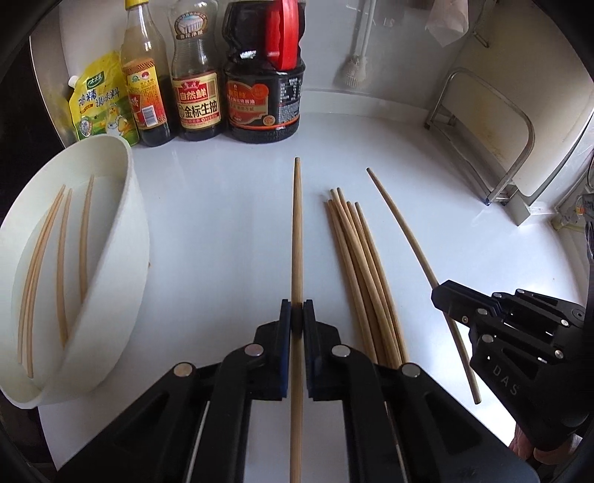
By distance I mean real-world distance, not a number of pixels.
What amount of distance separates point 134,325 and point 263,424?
0.407 ft

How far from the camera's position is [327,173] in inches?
10.05

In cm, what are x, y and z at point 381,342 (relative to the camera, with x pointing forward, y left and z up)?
(15.9, -6.6, -7.3)

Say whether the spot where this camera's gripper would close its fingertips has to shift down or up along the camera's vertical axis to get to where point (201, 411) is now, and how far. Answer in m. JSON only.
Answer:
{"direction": "down", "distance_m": 0.024}

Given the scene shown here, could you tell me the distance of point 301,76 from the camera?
0.217 metres

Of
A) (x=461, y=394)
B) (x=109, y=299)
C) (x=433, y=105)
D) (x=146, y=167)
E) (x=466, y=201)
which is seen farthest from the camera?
(x=433, y=105)

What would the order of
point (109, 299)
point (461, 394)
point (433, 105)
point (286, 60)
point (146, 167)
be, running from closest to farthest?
point (109, 299)
point (461, 394)
point (286, 60)
point (146, 167)
point (433, 105)

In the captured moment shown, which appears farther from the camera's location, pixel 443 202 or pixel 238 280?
pixel 443 202

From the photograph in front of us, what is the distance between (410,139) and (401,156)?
7.5 cm

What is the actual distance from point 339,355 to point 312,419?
101mm

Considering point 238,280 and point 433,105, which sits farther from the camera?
point 433,105

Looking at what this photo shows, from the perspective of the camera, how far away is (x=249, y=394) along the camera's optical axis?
0.206 ft

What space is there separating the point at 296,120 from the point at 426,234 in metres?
0.218

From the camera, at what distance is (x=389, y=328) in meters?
0.159

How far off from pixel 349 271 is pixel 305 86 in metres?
0.309

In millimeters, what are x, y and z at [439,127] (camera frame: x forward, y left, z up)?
(340, -284, 242)

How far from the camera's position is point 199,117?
24.0 cm

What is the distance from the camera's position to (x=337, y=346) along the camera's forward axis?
0.270ft

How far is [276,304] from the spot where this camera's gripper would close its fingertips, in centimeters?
4.8

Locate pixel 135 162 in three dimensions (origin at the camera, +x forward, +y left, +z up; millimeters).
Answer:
(249, 230, 122)

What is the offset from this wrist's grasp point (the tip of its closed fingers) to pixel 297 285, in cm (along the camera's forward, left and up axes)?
(0.2, -0.1, 1.3)

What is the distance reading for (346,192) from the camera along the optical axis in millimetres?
242

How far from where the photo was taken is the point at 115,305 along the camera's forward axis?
0.347 ft

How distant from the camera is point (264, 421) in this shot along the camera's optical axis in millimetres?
128

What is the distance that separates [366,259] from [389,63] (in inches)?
13.55

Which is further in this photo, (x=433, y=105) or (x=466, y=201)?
(x=433, y=105)

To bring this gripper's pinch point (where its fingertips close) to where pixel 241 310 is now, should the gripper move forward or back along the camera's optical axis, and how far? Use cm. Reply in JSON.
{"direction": "forward", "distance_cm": 3.9}
